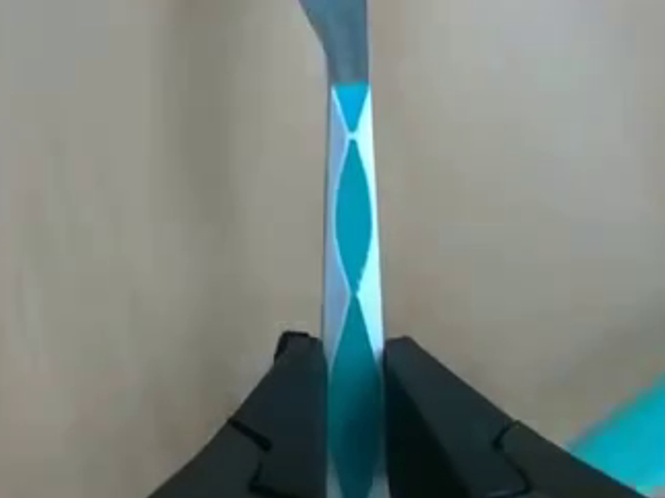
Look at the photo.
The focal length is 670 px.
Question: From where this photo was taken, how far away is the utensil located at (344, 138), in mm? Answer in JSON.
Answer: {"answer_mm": 108}

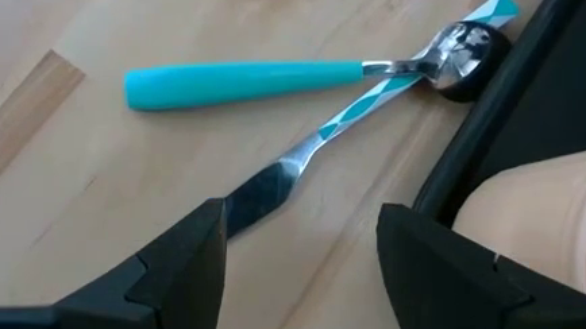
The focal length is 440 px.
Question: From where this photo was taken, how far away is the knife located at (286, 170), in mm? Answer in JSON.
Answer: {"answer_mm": 205}

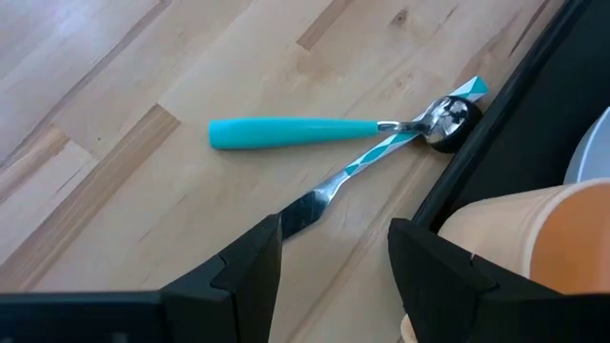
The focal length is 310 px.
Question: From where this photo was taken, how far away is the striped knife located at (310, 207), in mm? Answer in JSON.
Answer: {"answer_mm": 203}

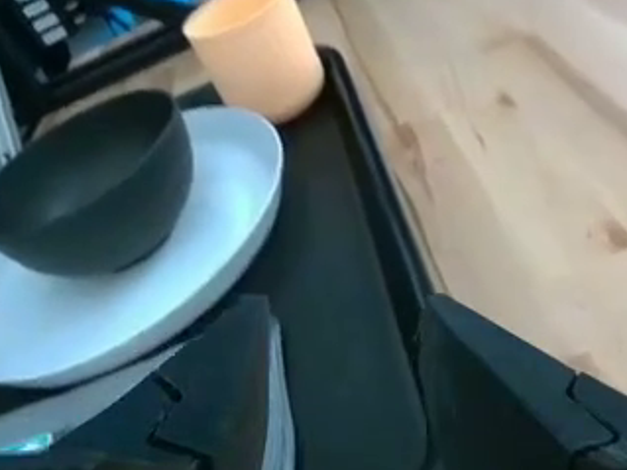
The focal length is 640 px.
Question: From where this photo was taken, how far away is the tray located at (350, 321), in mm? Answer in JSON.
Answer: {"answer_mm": 324}

